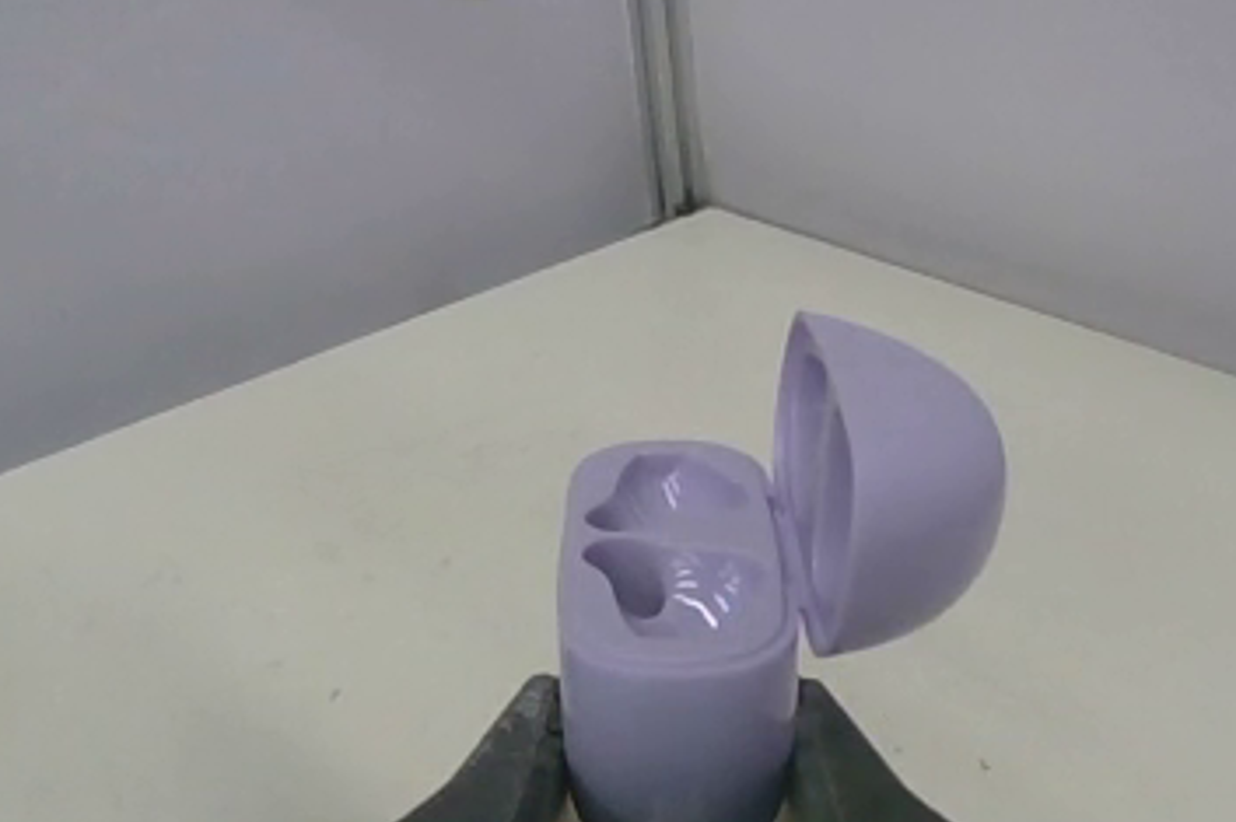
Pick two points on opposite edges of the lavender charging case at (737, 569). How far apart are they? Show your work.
Actual size ≈ 4.6 cm
Endpoints: (572, 772), (916, 352)
Size in the image = sqrt((916 - 572)^2 + (772 - 352)^2) = 543 px
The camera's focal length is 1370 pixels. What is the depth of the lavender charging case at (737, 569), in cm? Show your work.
Distance = focal length * actual size / size in the image = 1370 * 4.6 / 543 = 11.6 cm
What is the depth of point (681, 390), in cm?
68.7
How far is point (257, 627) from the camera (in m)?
0.545
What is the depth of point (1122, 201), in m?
0.690
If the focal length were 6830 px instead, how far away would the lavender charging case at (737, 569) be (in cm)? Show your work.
Distance = focal length * actual size / size in the image = 6830 * 4.6 / 543 = 57.9 cm
